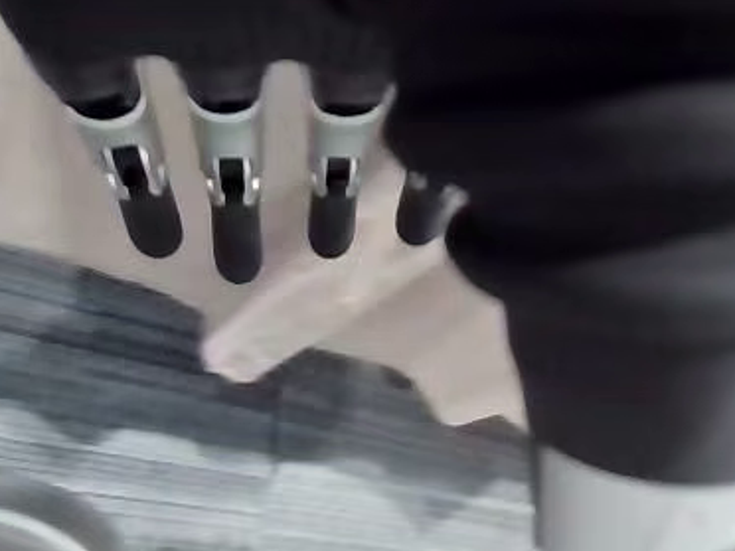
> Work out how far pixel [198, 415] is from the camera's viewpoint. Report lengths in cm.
62.3 centimeters.
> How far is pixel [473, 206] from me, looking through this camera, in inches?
2.7 inches.
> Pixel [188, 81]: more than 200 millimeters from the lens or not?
Nope.
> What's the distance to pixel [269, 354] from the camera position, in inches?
16.0 inches.
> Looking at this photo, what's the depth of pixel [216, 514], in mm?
594 millimeters.
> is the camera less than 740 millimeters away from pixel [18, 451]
Yep.
